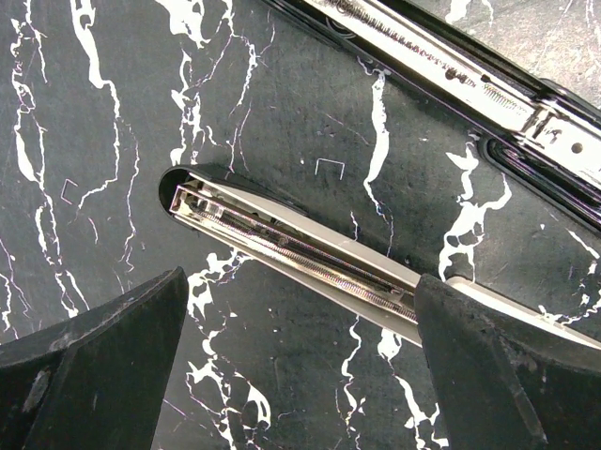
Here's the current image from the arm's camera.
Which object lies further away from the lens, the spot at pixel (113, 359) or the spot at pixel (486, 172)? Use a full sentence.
Comparing the spot at pixel (486, 172) and the spot at pixel (113, 359), the more distant object is the spot at pixel (486, 172).
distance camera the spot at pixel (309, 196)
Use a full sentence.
From the lens, the spot at pixel (309, 196) is about 19.5 cm away.
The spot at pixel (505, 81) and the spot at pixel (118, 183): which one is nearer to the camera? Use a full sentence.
Depth-wise, of the spot at pixel (505, 81) and the spot at pixel (118, 183), the nearer is the spot at pixel (505, 81).
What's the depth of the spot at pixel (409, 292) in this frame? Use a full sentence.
The depth of the spot at pixel (409, 292) is 17.7 cm.
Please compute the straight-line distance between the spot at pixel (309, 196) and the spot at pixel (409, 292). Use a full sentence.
Taking depth into account, the spot at pixel (309, 196) and the spot at pixel (409, 292) are 6.4 cm apart.
